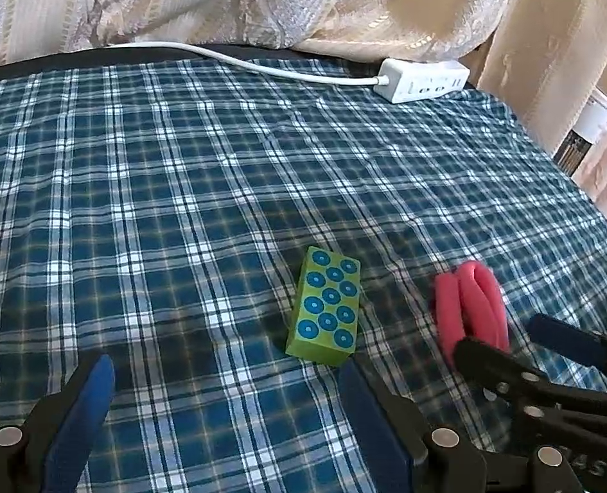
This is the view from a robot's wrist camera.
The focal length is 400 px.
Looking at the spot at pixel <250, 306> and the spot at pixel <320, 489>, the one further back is the spot at pixel <250, 306>.
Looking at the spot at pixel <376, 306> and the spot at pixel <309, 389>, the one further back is the spot at pixel <376, 306>.
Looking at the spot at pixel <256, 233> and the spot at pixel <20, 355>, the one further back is the spot at pixel <256, 233>.
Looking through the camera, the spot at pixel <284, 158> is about 29 cm away.
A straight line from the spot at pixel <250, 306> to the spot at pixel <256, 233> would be 5 cm long.
